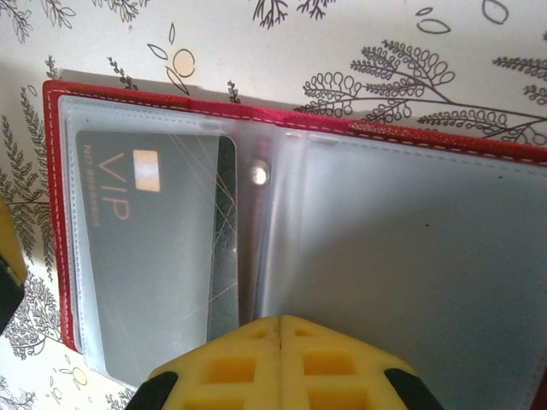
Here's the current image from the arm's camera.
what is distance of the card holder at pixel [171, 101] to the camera 3.7 inches
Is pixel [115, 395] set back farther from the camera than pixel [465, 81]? Yes
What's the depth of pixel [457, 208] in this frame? 2.8 inches
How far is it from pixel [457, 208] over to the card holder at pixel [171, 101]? 3.1 inches
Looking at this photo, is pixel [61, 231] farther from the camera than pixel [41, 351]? No
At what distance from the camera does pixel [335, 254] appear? 3.3 inches
